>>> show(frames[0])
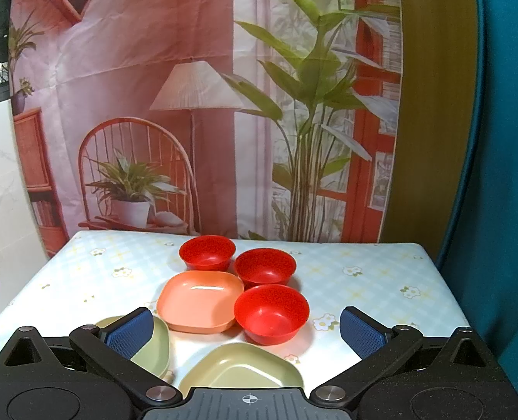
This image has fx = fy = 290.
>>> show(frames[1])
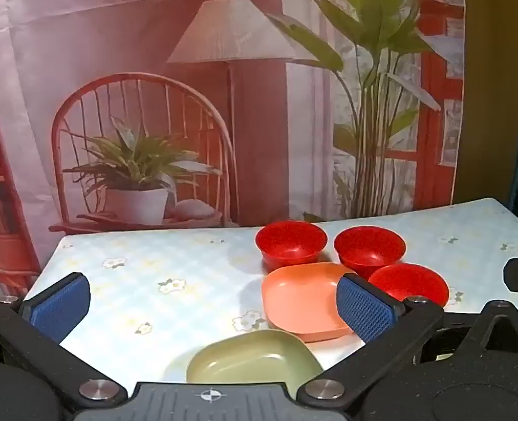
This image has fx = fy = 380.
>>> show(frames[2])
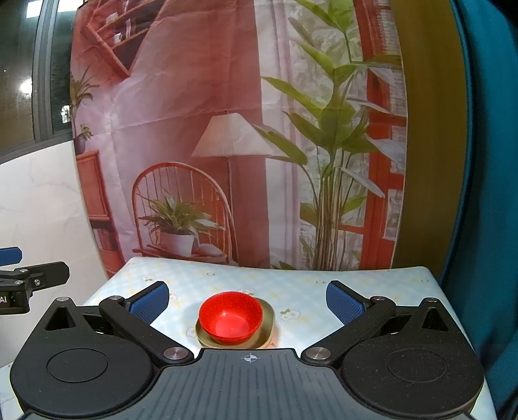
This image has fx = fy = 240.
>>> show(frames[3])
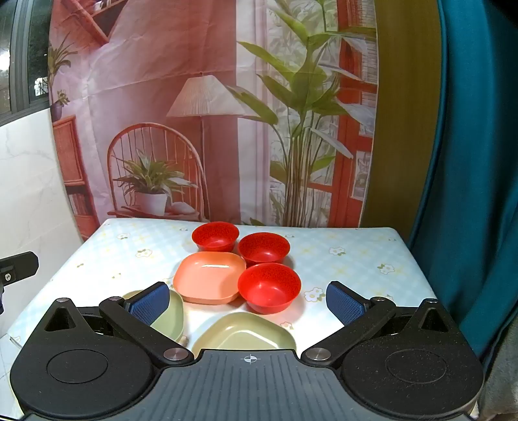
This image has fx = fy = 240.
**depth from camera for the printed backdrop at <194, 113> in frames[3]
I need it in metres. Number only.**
0.646

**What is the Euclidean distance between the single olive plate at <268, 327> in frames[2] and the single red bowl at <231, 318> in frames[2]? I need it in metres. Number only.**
0.079

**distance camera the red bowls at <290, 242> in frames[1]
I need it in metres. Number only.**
0.657

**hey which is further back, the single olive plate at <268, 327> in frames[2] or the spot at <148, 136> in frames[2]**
spot at <148, 136> in frames[2]

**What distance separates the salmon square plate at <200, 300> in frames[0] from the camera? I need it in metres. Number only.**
0.501

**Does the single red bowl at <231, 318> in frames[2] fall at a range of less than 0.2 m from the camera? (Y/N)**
N

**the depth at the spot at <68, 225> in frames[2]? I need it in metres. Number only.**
0.977

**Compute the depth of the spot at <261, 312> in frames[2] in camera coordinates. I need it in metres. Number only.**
0.425

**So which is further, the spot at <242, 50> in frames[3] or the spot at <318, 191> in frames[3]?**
spot at <318, 191> in frames[3]

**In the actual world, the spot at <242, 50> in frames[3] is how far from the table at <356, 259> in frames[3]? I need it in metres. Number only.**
0.626

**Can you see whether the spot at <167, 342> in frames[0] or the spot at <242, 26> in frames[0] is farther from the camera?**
spot at <242, 26> in frames[0]

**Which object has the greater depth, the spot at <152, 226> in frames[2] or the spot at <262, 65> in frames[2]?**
spot at <152, 226> in frames[2]

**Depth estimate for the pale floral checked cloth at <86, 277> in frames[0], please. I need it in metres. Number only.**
0.556

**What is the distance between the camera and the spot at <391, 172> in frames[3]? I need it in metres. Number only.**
0.661

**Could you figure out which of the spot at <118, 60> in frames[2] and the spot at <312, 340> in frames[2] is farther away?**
spot at <118, 60> in frames[2]

